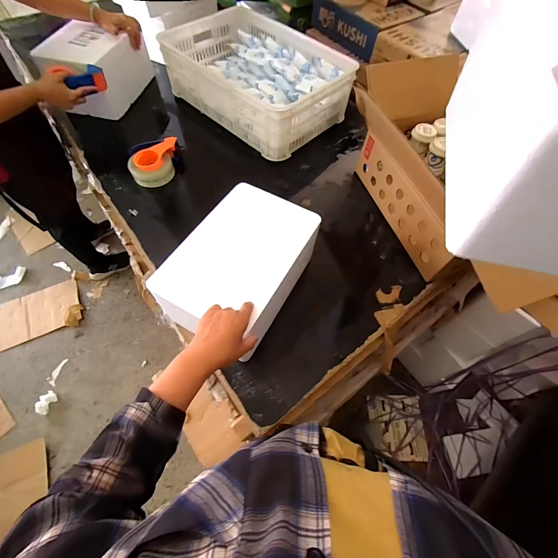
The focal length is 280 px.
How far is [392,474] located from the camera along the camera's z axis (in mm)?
270

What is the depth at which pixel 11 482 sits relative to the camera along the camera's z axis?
120.8 cm

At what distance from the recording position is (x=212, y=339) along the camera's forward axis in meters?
0.440

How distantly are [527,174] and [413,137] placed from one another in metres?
0.721

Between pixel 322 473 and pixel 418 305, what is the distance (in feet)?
1.925

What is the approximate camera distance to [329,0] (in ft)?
3.736

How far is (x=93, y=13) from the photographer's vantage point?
89.6 cm

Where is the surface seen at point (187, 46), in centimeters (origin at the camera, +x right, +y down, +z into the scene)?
(-33.2, -84.7, 102.4)

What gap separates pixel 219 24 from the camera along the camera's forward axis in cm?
105.5

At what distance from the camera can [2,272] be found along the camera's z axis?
62.07 inches

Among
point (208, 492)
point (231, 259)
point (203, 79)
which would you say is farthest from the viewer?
point (203, 79)

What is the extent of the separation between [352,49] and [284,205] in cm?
103.4

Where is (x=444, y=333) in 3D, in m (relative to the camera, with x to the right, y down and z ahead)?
(0.628, 0.205, 1.067)

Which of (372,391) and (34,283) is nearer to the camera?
(372,391)

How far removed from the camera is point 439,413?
130.5 cm

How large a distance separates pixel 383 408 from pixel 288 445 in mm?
1235

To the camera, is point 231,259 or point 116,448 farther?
point 231,259

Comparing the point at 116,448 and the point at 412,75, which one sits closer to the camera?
the point at 116,448

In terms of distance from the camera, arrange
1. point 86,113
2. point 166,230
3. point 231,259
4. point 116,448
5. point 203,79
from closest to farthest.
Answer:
point 116,448 → point 231,259 → point 166,230 → point 203,79 → point 86,113

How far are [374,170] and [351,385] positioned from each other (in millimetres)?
615

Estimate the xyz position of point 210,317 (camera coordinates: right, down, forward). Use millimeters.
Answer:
(-115, 65, 471)

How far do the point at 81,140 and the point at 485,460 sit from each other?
2.107 m

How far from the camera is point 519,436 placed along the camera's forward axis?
117.3cm
